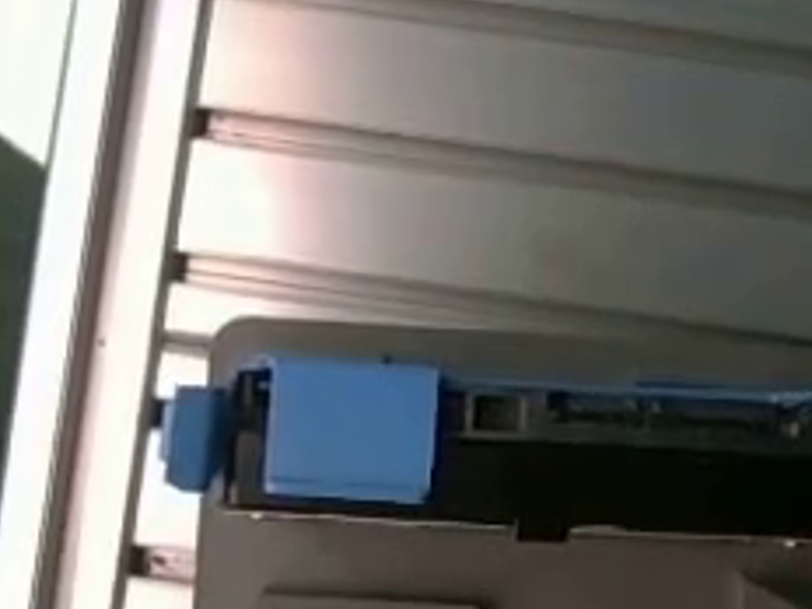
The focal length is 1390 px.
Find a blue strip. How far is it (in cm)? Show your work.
Position in the image: (355, 421)
Opposite edges: (267, 426), (435, 435)
Size in the image = √((435 - 267)² + (435 - 426)²) = 168 px
Real size ≈ 2.6 cm
Depth = focal length · real size / size in the image = 1390 · 2.6 / 168 = 21.5 cm
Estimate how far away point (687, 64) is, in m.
0.38
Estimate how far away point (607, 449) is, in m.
0.22
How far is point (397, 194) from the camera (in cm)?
37.8
